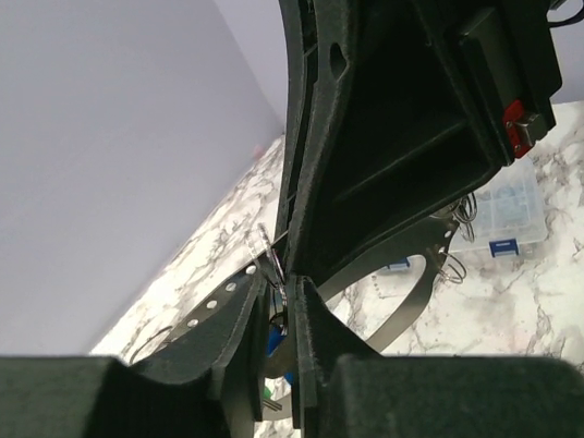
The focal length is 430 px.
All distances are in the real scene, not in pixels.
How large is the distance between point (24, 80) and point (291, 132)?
2.121 ft

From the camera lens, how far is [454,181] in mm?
141

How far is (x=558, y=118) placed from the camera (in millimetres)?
613

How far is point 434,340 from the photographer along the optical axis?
1.441 ft

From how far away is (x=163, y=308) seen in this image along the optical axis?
708 mm

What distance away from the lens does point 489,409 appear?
0.100 ft

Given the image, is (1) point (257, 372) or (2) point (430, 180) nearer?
(1) point (257, 372)

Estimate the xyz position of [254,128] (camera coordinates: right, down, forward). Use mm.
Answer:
(-85, -207, 983)

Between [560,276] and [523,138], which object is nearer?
[523,138]

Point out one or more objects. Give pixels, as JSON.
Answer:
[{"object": "clear plastic box", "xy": [505, 207]}, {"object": "blue key", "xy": [275, 339]}]

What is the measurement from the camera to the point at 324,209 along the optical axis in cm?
14.0

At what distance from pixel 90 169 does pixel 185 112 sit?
0.220m

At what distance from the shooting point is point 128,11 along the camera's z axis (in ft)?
2.440

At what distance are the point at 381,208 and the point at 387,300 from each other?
38.4 cm

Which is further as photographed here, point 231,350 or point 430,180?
point 430,180

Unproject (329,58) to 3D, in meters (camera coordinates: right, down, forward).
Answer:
(0.010, -0.044, 0.117)

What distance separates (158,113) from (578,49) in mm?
685

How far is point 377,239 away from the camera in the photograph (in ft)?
0.493
